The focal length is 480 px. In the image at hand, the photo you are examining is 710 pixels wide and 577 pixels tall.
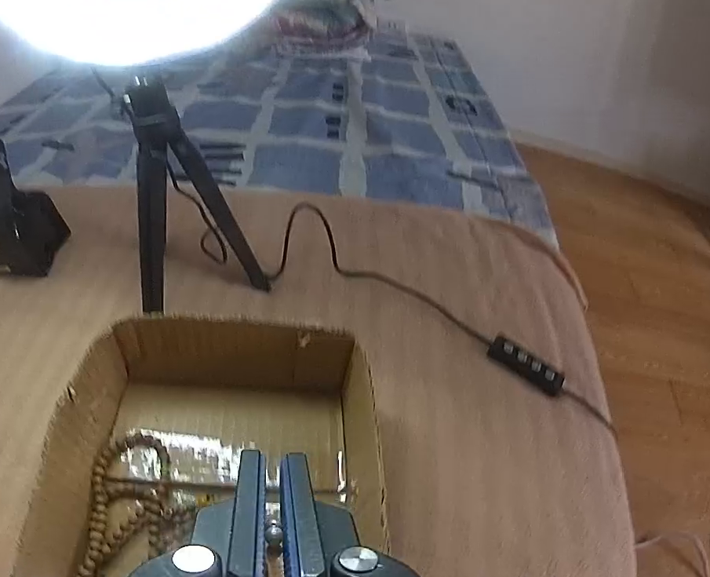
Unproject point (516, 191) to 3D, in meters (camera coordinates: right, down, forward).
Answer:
(0.224, -0.134, 0.627)

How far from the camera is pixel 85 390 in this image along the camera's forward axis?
25.2cm

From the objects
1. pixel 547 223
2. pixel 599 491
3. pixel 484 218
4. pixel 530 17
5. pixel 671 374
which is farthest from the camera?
pixel 530 17

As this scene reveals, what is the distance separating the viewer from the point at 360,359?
28.9cm

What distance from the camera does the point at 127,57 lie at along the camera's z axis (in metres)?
0.24

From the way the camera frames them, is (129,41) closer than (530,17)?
Yes

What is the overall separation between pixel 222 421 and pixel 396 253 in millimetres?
238

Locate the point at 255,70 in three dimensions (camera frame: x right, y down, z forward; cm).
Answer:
(-18.1, -44.1, 88.5)

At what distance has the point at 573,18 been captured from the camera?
4.153 ft

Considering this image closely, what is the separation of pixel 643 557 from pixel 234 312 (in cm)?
71.8

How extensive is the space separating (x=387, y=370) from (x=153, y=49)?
274 millimetres

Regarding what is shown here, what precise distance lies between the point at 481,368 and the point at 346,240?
180mm

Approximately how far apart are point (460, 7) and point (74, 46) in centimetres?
138.2

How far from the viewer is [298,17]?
916 millimetres

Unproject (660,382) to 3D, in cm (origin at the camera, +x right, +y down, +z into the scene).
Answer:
(65.0, 17.1, 85.2)

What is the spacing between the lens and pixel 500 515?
28.6 cm

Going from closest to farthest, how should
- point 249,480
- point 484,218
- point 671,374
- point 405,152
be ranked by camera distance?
1. point 249,480
2. point 484,218
3. point 405,152
4. point 671,374

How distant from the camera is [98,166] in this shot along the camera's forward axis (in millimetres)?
555

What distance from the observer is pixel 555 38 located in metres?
1.32

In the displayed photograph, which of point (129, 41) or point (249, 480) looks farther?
point (129, 41)

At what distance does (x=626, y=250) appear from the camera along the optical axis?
119.5cm

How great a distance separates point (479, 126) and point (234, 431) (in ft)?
2.28

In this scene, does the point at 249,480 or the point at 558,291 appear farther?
the point at 558,291
